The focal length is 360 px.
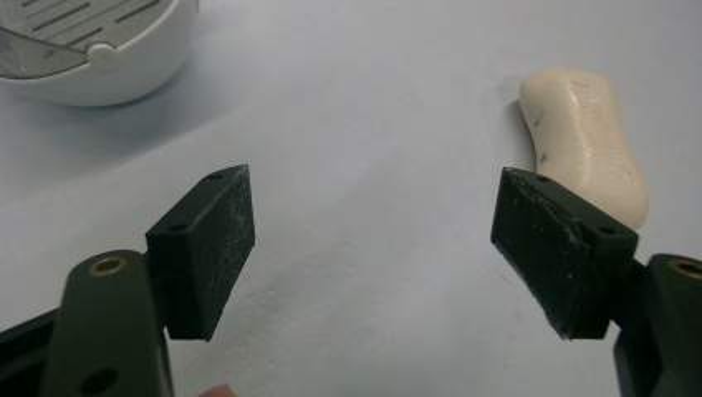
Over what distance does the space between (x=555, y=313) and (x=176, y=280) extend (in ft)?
0.27

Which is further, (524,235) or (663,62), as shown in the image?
(663,62)

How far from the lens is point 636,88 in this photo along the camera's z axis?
9.35 inches

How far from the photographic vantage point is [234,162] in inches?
6.66

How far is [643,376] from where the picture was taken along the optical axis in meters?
0.06

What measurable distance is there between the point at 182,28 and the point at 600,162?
19.2cm

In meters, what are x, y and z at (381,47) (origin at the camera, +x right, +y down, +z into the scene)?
(0.018, -0.091, 0.216)

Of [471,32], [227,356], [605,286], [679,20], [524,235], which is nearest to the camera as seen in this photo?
[605,286]

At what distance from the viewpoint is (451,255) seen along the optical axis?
166mm

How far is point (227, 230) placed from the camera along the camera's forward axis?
90mm

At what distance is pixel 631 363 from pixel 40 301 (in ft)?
0.59

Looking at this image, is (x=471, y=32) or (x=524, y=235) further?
(x=471, y=32)

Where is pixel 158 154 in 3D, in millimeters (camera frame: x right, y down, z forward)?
(-89, -20, 165)

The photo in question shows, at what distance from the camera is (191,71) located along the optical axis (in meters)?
0.19

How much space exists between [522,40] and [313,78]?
14.7 centimetres

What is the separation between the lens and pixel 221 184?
0.305ft

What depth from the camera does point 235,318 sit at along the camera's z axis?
5.56 inches
